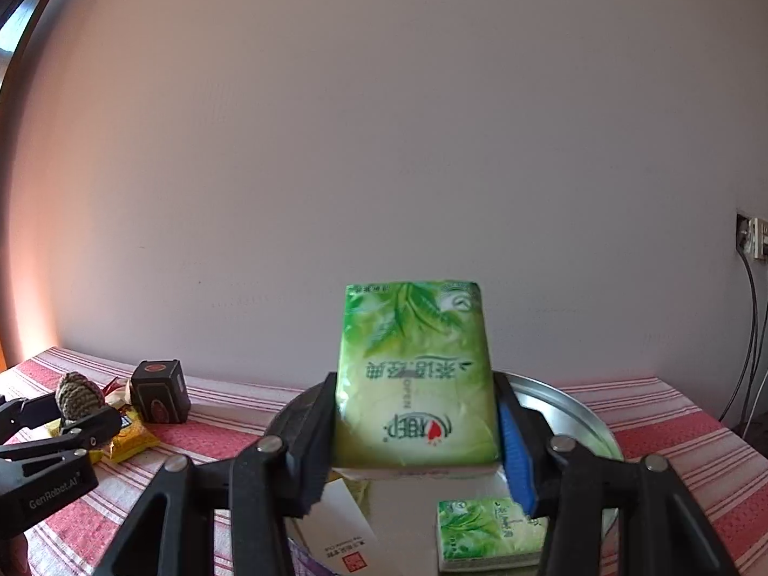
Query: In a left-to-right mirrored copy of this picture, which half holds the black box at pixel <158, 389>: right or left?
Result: right
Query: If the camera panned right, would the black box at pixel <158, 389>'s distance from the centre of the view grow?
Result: yes
